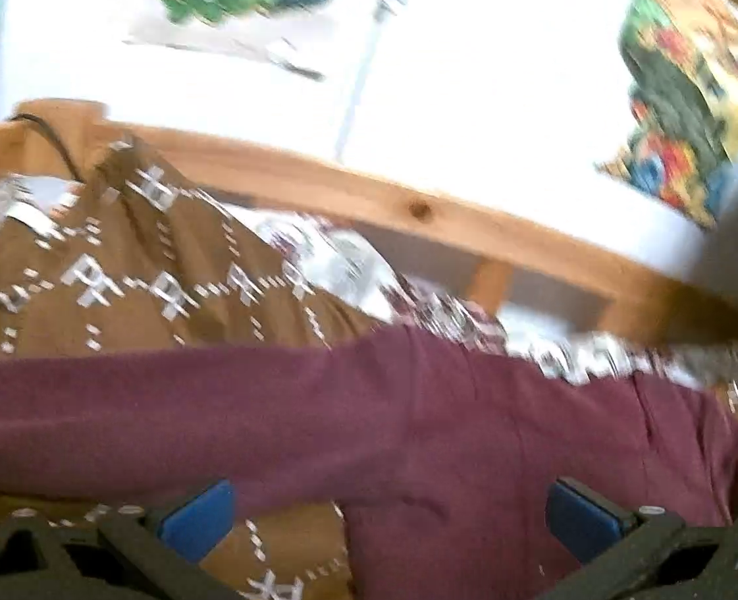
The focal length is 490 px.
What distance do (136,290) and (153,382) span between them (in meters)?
0.063

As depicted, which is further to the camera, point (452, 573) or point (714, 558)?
point (452, 573)

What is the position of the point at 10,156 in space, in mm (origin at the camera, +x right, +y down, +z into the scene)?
(-381, -168, 404)

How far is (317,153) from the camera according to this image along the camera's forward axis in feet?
1.835

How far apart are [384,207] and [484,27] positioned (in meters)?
0.256

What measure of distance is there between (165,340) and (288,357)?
9.9cm

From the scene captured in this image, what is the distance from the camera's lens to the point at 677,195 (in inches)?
23.24

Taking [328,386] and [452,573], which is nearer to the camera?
[452,573]

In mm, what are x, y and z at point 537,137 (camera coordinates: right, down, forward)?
(205, -206, 560)

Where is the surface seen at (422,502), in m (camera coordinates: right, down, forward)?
(0.037, 0.141, 0.321)

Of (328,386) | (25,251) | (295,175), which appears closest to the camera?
(25,251)

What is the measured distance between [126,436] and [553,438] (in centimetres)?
34.0

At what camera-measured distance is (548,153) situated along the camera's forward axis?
1.862ft

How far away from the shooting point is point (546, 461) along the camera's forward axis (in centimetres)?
37.7

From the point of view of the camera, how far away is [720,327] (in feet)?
1.946

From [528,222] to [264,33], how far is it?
376 mm

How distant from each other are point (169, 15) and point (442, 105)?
13.62 inches

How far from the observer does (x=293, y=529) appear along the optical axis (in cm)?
27.9

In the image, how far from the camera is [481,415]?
40.0 centimetres

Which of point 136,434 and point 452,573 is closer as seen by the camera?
point 136,434

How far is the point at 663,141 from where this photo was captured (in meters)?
0.559

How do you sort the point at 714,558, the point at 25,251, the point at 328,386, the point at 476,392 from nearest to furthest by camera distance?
the point at 714,558 < the point at 25,251 < the point at 328,386 < the point at 476,392

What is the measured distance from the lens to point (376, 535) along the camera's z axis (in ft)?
0.962
